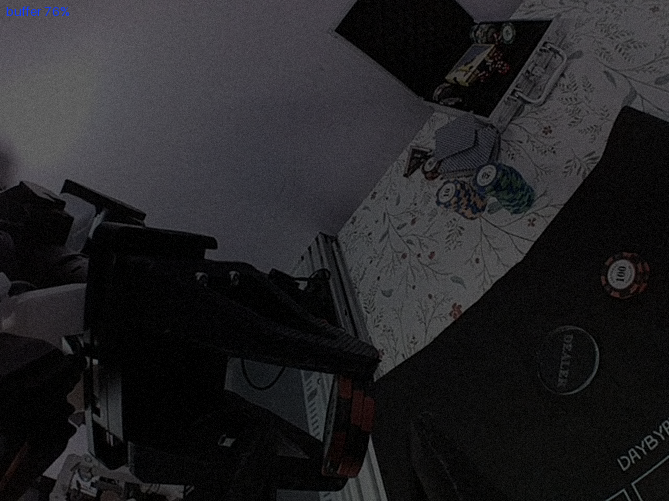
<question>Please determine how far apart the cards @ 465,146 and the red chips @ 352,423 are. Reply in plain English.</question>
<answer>The straight-line distance between the cards @ 465,146 and the red chips @ 352,423 is 0.443 m.</answer>
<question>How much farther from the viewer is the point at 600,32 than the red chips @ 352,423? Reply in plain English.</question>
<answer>Relative to the camera, the point at 600,32 is deeper than the red chips @ 352,423 by 0.235 m.</answer>
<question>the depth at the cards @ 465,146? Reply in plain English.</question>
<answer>From where the picture was taken, the cards @ 465,146 are about 0.454 m away.</answer>
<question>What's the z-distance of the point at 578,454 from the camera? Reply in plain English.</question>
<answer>The distance from the camera to the point at 578,454 is 0.206 m.</answer>
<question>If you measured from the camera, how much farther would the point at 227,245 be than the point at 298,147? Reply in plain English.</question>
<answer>From the camera, the point at 227,245 is more distant than the point at 298,147 by 0.102 m.</answer>
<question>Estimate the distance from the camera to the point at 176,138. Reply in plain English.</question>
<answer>The distance between the lens and the point at 176,138 is 0.617 m.</answer>
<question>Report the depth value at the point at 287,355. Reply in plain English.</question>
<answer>Relative to the camera, the point at 287,355 sits at a depth of 0.099 m.</answer>
